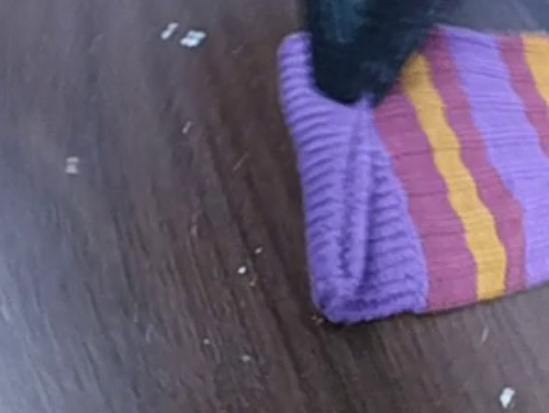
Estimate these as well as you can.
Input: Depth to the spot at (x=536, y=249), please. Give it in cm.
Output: 16.7cm.
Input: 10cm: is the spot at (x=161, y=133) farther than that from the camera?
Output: Yes.
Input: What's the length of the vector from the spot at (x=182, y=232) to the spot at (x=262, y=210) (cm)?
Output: 2.1cm.
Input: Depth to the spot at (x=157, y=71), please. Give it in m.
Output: 0.168m.
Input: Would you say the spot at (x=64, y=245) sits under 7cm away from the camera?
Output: No.
